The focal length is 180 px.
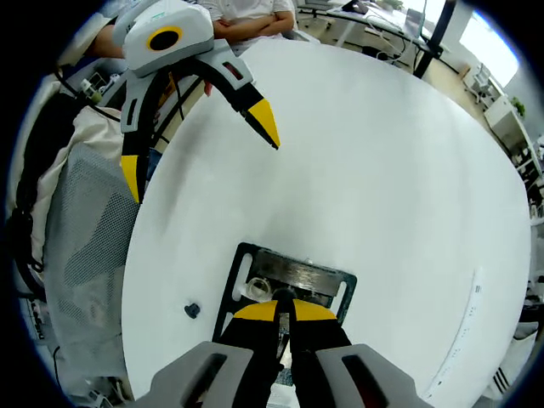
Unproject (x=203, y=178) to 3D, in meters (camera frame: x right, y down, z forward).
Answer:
(-0.104, -0.050, 0.221)

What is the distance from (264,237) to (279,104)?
20.2 centimetres

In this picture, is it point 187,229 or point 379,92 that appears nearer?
point 187,229

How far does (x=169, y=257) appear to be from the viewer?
20.1cm

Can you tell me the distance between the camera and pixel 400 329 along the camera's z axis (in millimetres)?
163

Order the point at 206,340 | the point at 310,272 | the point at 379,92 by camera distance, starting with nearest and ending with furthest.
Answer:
1. the point at 310,272
2. the point at 206,340
3. the point at 379,92

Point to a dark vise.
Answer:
[293, 264]

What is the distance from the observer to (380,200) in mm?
201

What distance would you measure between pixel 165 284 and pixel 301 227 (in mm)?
195

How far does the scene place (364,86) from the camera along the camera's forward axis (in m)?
0.249

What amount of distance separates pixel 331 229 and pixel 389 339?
17.1 centimetres

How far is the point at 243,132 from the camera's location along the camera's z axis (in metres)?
0.233

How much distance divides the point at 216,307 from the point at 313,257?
12.9cm

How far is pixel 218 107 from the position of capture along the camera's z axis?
0.820 feet

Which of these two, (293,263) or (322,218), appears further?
(322,218)

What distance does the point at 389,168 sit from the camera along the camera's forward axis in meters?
0.210

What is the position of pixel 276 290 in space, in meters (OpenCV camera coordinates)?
(-0.004, 0.055, 0.127)

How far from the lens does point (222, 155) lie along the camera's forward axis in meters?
0.227
